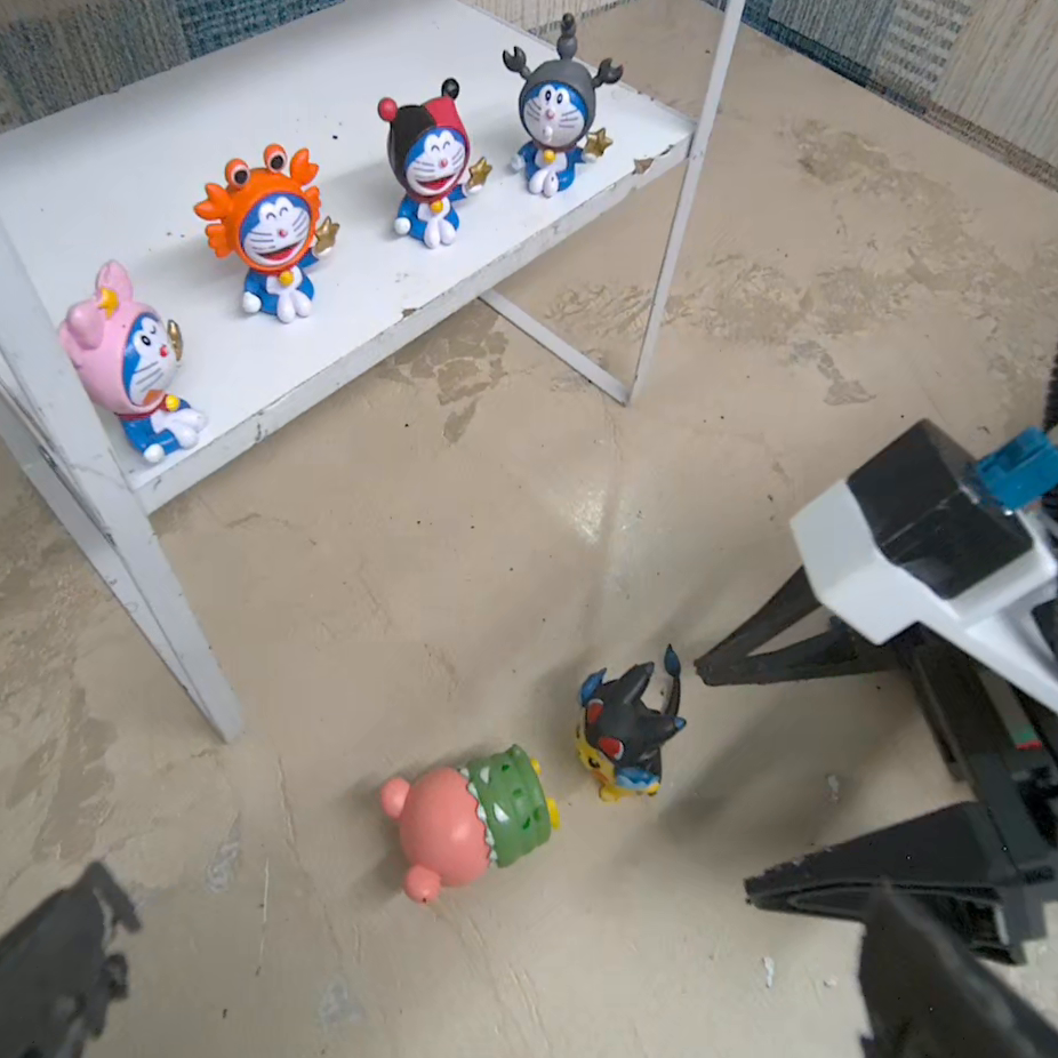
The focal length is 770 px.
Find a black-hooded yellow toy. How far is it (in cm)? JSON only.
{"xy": [625, 727], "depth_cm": 29.7}
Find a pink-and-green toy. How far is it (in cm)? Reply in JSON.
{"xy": [471, 824], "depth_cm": 29.5}
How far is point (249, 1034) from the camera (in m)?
0.29
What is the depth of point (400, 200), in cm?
30.5
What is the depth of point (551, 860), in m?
0.32
